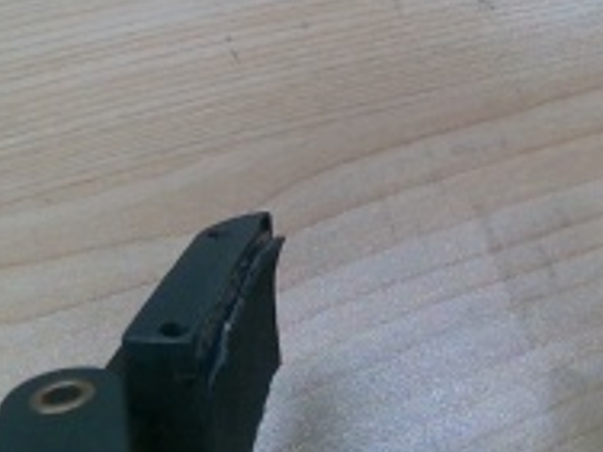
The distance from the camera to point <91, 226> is 154 millimetres.
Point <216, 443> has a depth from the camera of 73 millimetres.
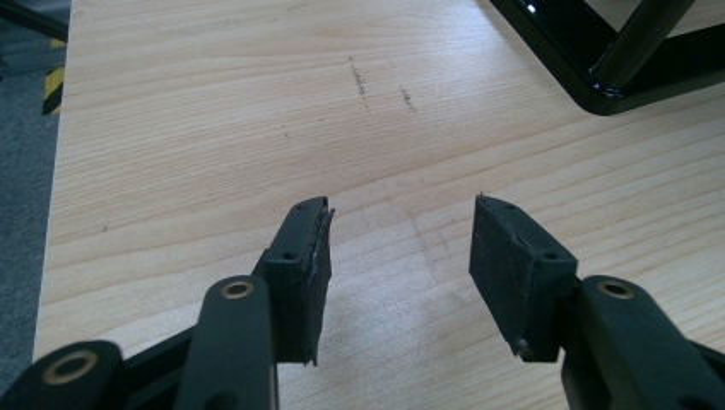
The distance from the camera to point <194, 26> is 217 millimetres.
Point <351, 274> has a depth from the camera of 144 millimetres.
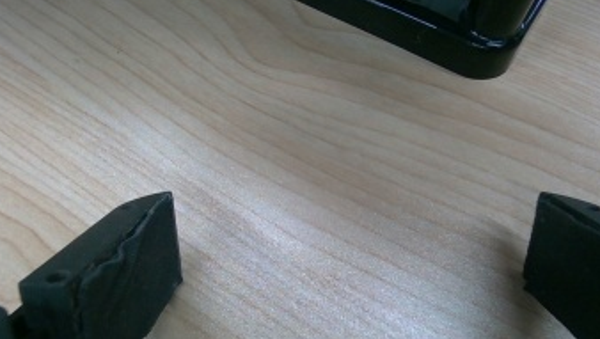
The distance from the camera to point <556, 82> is 124 millimetres.
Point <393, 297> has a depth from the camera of 92 millimetres.
